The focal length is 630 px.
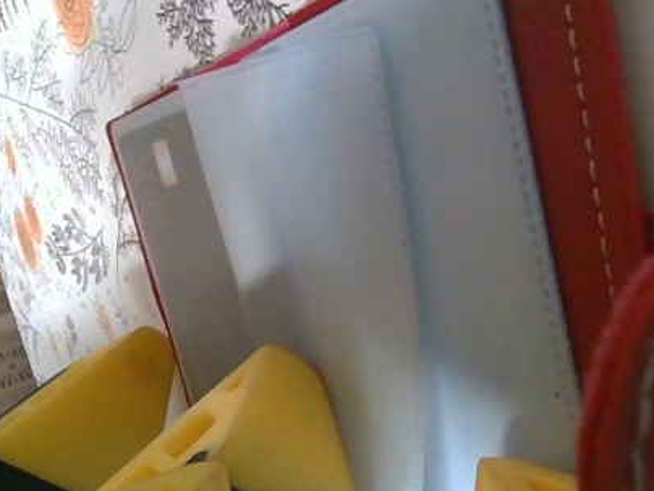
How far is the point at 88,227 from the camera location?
0.882 ft

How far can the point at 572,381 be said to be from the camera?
83mm

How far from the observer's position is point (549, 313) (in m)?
0.083

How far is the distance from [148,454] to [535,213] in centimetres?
7.9

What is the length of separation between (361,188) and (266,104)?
0.026 metres

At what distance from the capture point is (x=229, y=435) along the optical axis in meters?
0.104

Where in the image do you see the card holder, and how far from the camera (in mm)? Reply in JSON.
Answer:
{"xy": [560, 68], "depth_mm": 73}

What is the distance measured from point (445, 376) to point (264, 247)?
0.047 meters

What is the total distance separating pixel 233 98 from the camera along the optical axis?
121 mm

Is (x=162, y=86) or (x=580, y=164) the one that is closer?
(x=580, y=164)

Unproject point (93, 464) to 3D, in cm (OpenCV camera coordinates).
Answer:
(-7.5, 7.0, 20.3)

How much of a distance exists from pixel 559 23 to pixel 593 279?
0.031m

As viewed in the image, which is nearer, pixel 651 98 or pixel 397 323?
pixel 651 98

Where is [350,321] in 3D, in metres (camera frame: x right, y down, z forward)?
(0.004, 0.014, 0.114)

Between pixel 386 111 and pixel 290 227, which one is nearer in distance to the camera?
pixel 386 111

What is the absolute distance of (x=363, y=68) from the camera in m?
0.095

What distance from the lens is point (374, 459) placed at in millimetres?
117

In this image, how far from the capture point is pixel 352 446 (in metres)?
0.121

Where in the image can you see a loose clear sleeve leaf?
[310,263]
